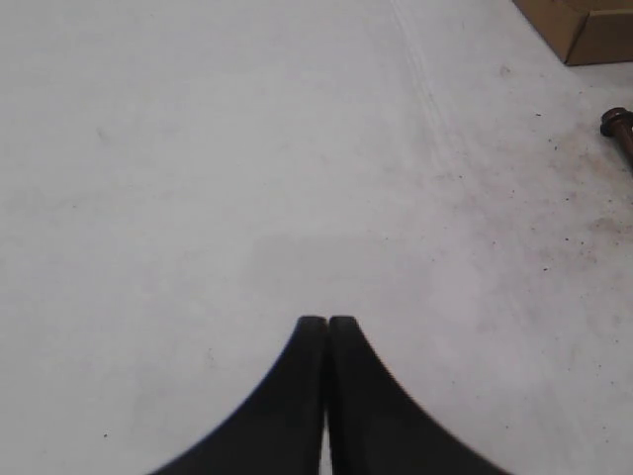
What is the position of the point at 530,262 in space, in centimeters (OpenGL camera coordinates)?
(10.5, -2.3, -24.3)

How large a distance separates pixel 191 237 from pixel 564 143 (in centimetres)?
22.9

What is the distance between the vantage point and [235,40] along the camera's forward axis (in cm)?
39.2

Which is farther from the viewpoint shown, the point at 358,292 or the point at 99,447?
the point at 358,292

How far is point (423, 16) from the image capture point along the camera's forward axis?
41.3 cm

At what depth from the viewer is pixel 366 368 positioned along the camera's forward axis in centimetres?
9.0

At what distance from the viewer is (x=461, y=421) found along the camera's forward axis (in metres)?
0.19

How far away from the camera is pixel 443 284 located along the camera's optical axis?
0.23 metres

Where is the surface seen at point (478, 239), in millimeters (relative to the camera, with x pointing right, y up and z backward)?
(83, -12, -253)

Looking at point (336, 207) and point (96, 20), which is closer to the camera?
point (336, 207)

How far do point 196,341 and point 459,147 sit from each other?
192 millimetres

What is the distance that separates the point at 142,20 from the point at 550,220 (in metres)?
0.35

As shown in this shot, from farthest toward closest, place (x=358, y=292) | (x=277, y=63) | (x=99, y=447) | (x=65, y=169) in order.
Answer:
(x=277, y=63) → (x=65, y=169) → (x=358, y=292) → (x=99, y=447)

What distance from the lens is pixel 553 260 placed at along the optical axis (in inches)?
9.58

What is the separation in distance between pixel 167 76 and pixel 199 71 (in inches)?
0.90

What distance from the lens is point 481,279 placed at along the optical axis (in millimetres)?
236

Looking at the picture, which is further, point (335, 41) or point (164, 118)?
point (335, 41)

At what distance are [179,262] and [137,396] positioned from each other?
67 mm

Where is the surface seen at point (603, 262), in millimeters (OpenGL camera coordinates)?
(141, -23, -243)

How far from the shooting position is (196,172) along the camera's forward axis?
11.40 inches

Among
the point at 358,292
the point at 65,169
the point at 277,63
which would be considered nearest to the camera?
the point at 358,292

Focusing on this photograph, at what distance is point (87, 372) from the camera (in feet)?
0.68

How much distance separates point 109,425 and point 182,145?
0.17 metres
